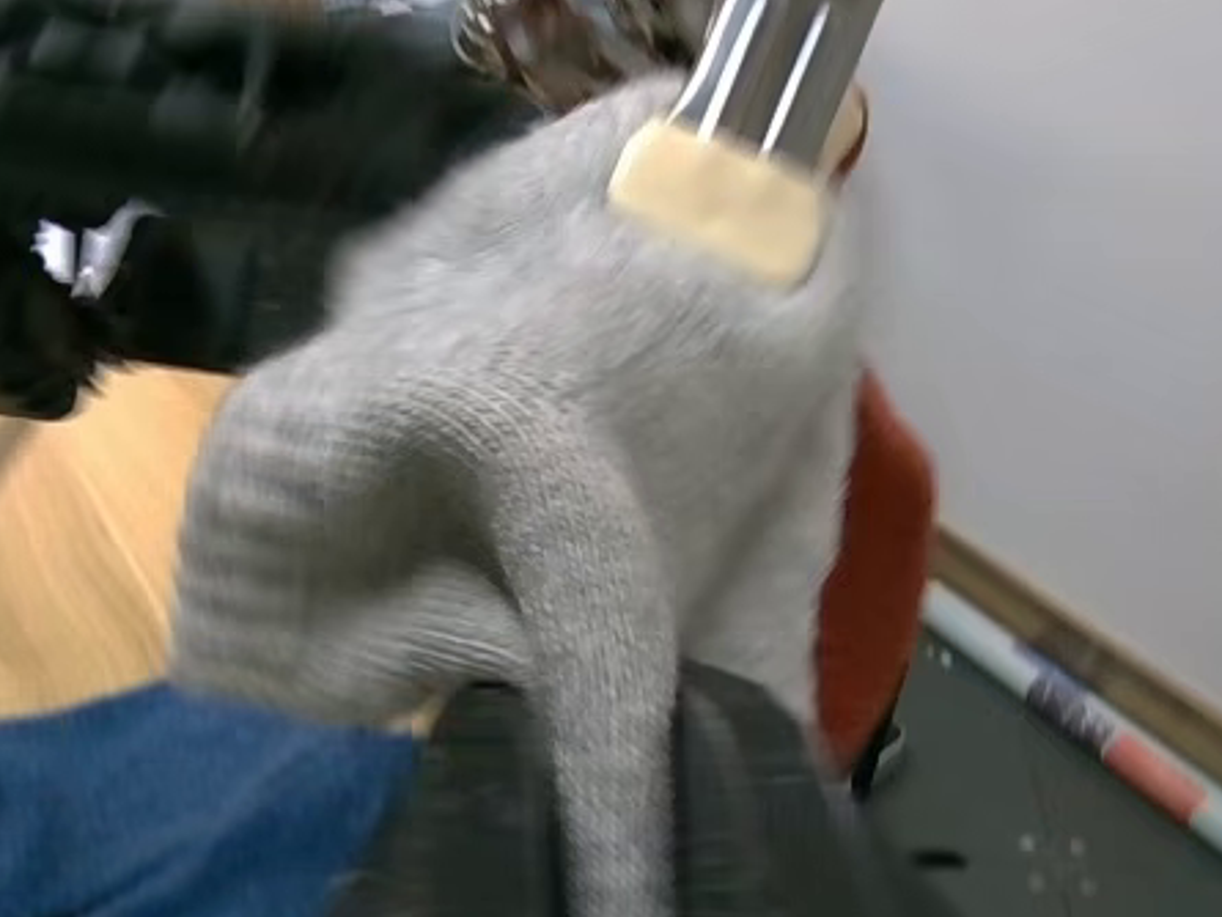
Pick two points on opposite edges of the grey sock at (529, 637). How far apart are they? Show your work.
Actual size: about 6.9 cm
Edge pixels: (182, 559), (812, 701)
Size in pixels = sqrt((812 - 182)^2 + (701 - 559)^2) = 646 px
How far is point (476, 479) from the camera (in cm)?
8.8
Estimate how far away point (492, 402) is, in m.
0.09
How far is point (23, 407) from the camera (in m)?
0.17
